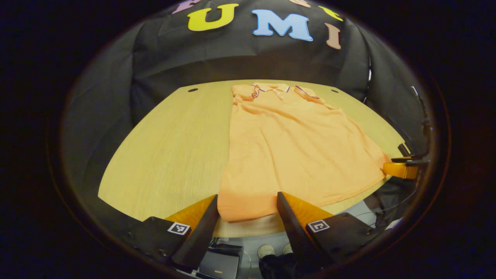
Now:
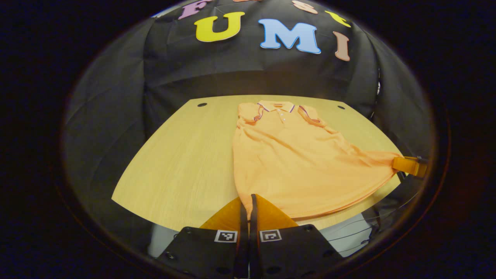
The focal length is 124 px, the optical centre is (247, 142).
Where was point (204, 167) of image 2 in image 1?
[200, 144]
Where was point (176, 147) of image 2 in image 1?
[166, 128]
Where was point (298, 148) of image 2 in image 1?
[303, 121]
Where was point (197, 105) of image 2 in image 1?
[188, 91]
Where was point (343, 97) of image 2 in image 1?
[335, 83]
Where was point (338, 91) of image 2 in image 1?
[330, 77]
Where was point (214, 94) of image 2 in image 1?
[205, 80]
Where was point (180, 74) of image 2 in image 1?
[170, 63]
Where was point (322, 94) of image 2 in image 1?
[315, 79]
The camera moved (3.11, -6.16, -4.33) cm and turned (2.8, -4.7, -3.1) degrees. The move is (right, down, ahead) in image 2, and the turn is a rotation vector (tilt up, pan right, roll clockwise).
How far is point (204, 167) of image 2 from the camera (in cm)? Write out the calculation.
Match in image 1: (200, 144)
Lens distortion: too large to triangulate
Depth by eye ≈ 30.6 cm
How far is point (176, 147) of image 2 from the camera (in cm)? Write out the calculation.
Match in image 1: (166, 128)
Lens distortion: too large to triangulate
Depth by eye ≈ 37.5 cm
